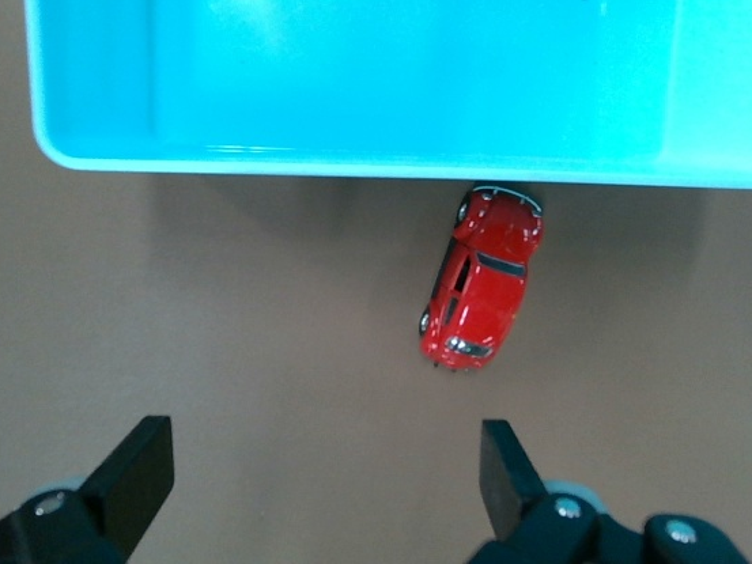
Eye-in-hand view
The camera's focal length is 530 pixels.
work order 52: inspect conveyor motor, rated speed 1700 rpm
What is the Euclidean distance from the gripper fingertips to the blue box near (377,33)? Roughly is fine.
191mm
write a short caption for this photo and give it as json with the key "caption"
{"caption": "a red toy car beside a bright blue bin, with dark gripper fingers at the bottom"}
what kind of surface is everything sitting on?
it's a plain, smooth greyish-brown surface.
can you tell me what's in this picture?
a red toy car sits next to a bright blue plastic bin, with two black gripper fingers showing at the bottom edge.
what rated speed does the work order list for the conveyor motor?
1700 rpm
